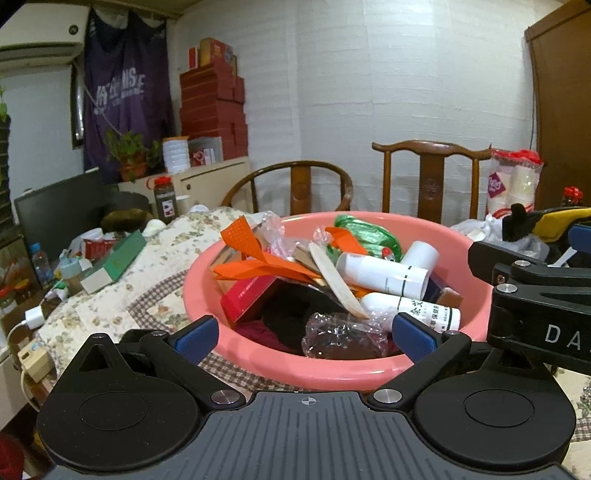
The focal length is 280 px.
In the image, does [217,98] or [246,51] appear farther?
[246,51]

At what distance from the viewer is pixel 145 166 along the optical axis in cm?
115.9

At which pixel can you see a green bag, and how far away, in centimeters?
[369, 230], 40.1 centimeters

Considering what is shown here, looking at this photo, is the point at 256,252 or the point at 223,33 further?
the point at 223,33

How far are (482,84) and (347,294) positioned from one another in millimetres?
1570

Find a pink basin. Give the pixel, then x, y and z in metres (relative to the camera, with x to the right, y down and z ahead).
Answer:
(207, 280), at (-0.114, 0.036, 0.303)

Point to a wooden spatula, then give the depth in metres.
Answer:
[334,275], 0.275 metres

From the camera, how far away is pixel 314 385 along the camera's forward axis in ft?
0.520

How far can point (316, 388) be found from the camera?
0.521 ft

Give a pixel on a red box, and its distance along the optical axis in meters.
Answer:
[247, 297], 0.294 meters

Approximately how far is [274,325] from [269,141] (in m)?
1.524

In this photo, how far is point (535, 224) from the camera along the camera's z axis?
0.317 meters

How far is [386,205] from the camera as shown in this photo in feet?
3.767

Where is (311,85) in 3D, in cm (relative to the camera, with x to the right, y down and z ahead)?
(2.6, -93.9, 138.7)

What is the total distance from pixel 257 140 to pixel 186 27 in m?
1.100

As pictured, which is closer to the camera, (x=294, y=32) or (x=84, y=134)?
(x=84, y=134)

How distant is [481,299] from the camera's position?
23.1 centimetres

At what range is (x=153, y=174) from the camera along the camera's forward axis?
1.210m

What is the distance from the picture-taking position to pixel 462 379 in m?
0.060

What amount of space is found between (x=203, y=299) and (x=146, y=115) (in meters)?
1.640

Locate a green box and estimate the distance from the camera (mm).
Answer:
[114, 264], 402 mm

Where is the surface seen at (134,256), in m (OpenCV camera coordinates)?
(-0.336, 0.014, 0.465)
